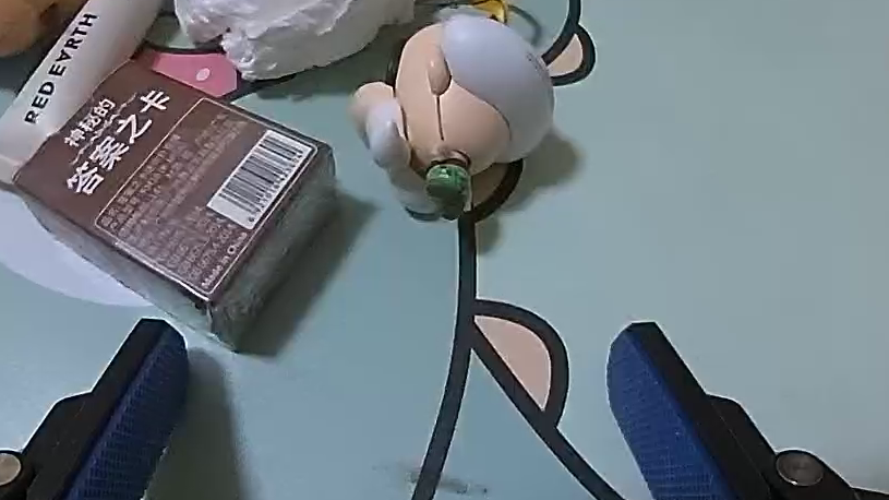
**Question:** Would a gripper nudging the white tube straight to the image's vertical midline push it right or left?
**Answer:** right

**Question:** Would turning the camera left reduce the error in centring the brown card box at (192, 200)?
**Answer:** yes

